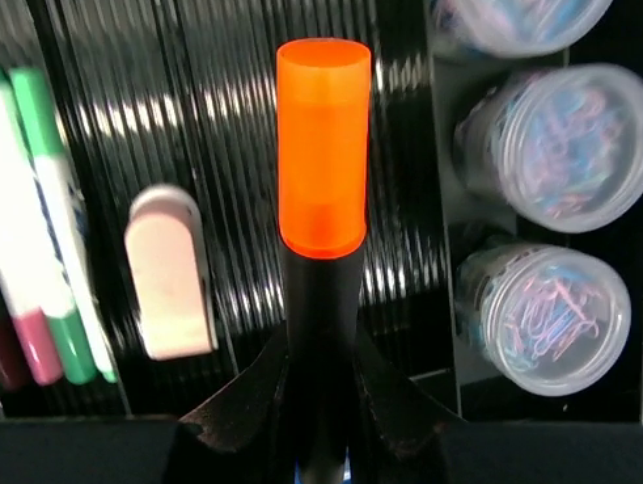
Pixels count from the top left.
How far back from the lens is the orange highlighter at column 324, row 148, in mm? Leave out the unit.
78
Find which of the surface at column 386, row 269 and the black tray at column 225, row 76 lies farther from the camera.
surface at column 386, row 269
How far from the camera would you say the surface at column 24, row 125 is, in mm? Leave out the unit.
181
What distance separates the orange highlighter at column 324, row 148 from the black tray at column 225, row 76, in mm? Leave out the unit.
136
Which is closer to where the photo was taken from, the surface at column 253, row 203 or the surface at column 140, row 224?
surface at column 140, row 224
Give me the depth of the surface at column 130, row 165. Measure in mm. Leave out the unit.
201
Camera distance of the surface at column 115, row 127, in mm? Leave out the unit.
196
